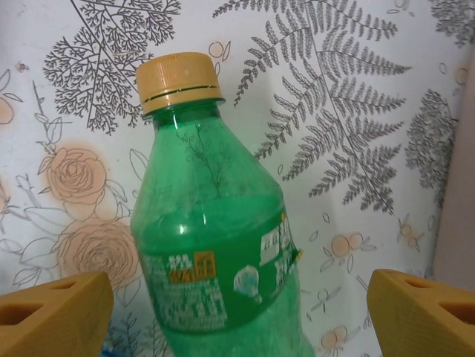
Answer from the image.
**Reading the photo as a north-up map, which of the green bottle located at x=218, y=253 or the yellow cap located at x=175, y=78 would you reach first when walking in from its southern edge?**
The green bottle.

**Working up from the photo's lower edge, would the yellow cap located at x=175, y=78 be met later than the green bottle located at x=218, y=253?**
Yes.

